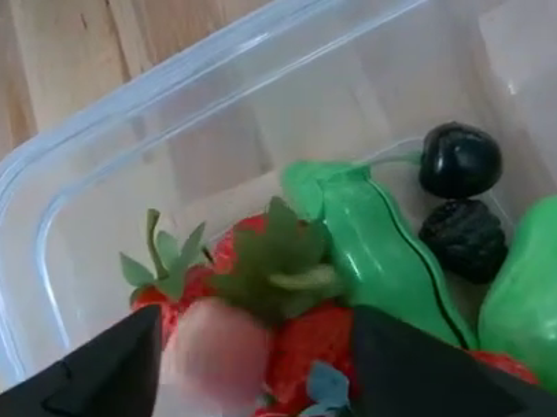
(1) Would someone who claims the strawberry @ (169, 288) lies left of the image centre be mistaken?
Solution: No.
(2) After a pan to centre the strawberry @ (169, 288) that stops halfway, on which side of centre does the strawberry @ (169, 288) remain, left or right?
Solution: Left.
